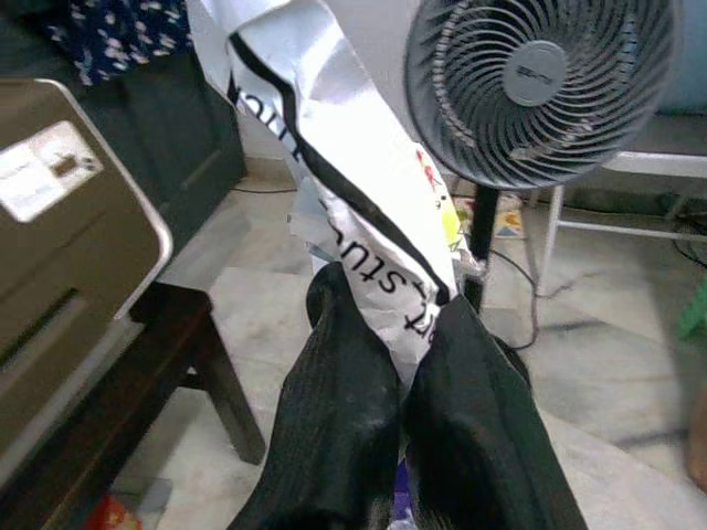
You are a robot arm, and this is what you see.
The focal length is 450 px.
the point at (671,71) observed depth = 41.6 centimeters.
distance between the point at (570,329) and the point at (259,369) = 69.9 centimeters.
the point at (259,369) z distance from camera = 98.5 centimeters.
the point at (570,329) camera depth = 101.2 centimeters.
the point at (128,345) range from camera = 52.6 centimeters.
the point at (453,157) depth value = 50.1 centimeters.
camera range to the point at (588,451) = 82.0 centimeters.
measured depth of the point at (560,325) = 102.1 centimeters.
